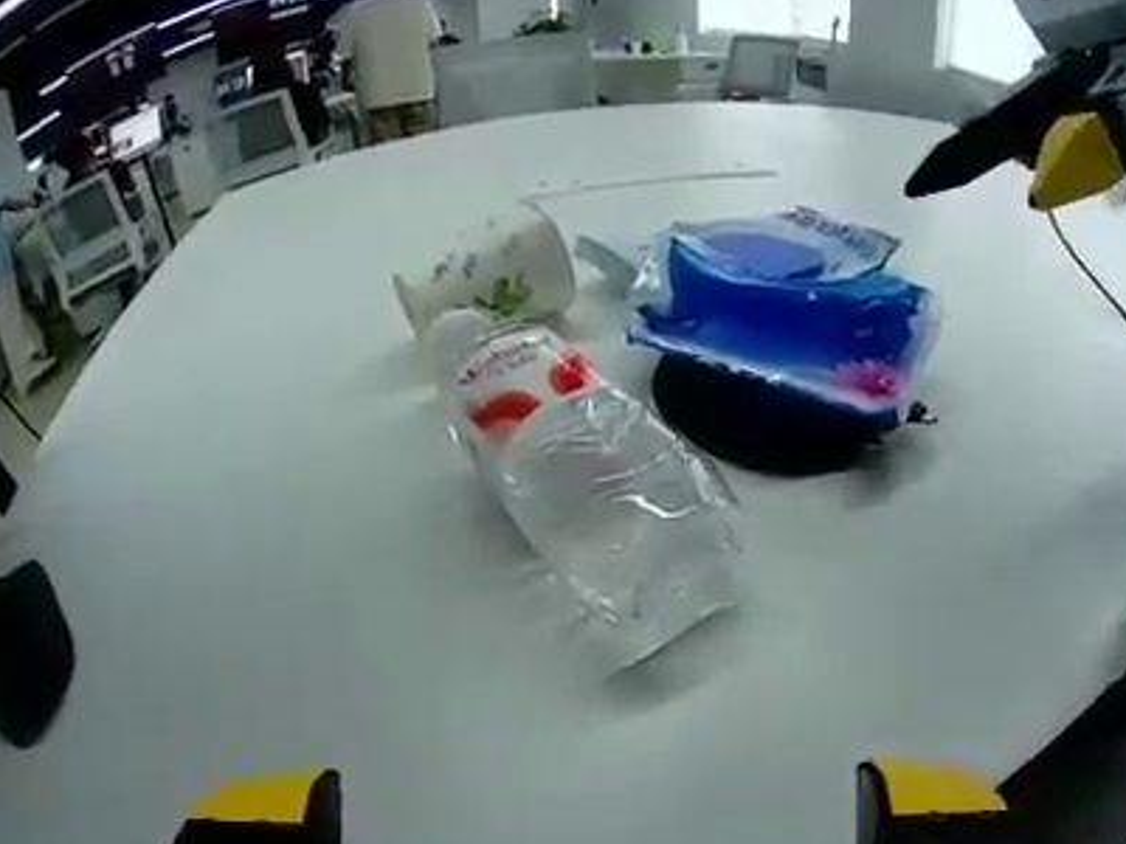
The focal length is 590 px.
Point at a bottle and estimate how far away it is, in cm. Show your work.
Pixel: (601, 488)
Edge pixels: (507, 513), (652, 416)
Span in the image = √((652 - 507)² + (513 - 416)²) = 174 px
Physical span ≈ 5.6 cm
Depth = focal length × physical span / span in the image = 590 × 5.6 / 174 = 19.0 cm
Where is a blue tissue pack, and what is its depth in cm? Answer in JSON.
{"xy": [783, 299], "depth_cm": 25.1}
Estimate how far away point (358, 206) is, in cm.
56.9
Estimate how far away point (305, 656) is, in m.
0.187
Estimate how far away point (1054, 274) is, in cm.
40.9
